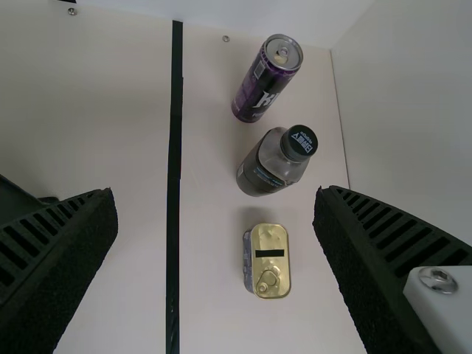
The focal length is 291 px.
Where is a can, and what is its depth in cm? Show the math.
Position in the image: (262, 85)
Edge pixels: (249, 70), (283, 89)
Apparent size = sqrt((283 - 249)**2 + (89 - 70)**2) = 39 px
Physical size ~ 5.4 cm
Distance from the camera = focal length * physical size / apparent size = 291 * 5.4 / 39 = 40.3 cm
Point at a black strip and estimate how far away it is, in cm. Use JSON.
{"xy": [175, 147], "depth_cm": 45.2}
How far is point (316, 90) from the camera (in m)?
0.563
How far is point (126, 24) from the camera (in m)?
0.484
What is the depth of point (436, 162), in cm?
37.1
